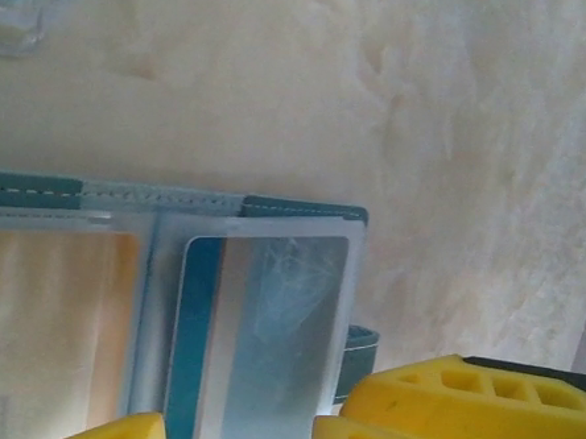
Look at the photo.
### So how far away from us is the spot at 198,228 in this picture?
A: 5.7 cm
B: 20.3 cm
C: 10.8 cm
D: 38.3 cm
C: 10.8 cm

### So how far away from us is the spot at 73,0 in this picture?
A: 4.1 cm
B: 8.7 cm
B: 8.7 cm

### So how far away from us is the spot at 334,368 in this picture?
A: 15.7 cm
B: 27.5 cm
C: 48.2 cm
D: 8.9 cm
A: 15.7 cm

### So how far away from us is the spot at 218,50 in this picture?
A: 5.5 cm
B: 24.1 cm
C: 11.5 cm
C: 11.5 cm

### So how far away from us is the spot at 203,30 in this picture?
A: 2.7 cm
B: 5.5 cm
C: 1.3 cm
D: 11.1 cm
D: 11.1 cm

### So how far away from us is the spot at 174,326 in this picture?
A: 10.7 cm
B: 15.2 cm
A: 10.7 cm

